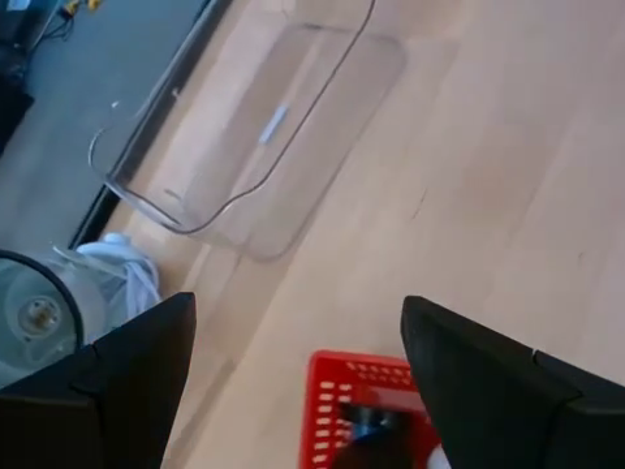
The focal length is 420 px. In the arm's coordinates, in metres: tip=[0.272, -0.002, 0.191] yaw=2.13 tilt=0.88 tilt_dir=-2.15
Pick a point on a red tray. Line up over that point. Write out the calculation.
Red tray: at (370, 411)
Going straight down, the gripper lands at: (413, 382)
Error right in the picture: about -0.021 m
Error up in the picture: about -0.018 m
Picture right, in the arm's axes = (cos(yaw), sin(yaw)) = (cos(2.13), sin(2.13)) = (-0.531, 0.848)
Picture up, in the arm's axes = (-sin(yaw), cos(yaw)) = (-0.848, -0.531)
Move = error right * picture right + error up * picture up = -0.021 * (-0.531, 0.848) + (-0.018) * (-0.848, -0.531) = (0.026, -0.008) m
Target = tip + move = (0.272, -0.002) + (0.026, -0.008) = (0.298, -0.010) m
Length of the move = sqrt(0.026^2 + (-0.008)^2) = 0.027 m
Lined up already (within 0.02 m)? 0.027 >= 0.02, so no
